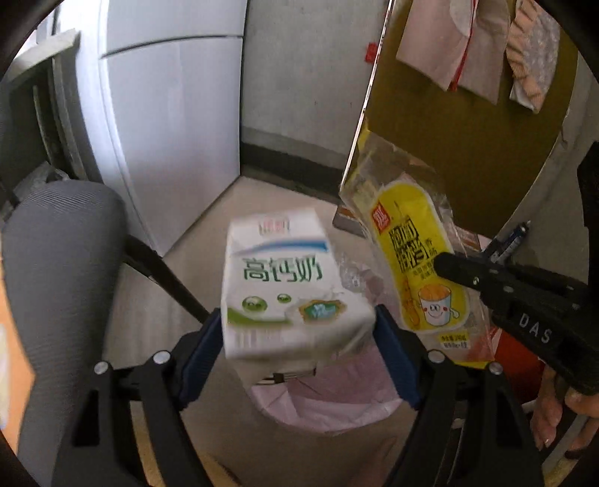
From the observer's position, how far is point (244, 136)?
0.875 meters

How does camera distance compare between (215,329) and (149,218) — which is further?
(149,218)

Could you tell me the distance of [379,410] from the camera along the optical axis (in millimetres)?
230

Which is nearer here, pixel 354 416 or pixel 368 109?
pixel 354 416

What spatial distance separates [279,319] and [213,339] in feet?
0.096

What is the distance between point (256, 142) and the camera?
89.0cm

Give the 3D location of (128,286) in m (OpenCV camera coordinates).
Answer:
(-0.512, 0.101, 0.552)

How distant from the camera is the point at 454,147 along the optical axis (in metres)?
0.544

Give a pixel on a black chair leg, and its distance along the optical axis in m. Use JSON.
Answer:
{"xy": [165, 277], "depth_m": 0.189}

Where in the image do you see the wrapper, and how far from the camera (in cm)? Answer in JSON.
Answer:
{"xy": [412, 262], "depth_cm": 16.9}

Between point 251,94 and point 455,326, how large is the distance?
0.932 meters

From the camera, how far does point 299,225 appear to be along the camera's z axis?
143 mm

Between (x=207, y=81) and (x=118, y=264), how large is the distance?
617 millimetres

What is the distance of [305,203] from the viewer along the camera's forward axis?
2.937 feet

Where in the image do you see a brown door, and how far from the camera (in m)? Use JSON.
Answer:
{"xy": [449, 105], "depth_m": 0.453}

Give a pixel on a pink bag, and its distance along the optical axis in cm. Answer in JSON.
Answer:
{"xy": [330, 397], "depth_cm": 29.0}

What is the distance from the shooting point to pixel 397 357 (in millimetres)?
75

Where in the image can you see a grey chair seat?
(56, 270)

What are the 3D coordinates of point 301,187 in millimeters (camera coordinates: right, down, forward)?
(14, -278, 958)

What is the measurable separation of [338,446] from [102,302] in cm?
52.9

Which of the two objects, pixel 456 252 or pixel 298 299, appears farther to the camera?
pixel 456 252

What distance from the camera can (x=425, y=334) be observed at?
17.0 cm
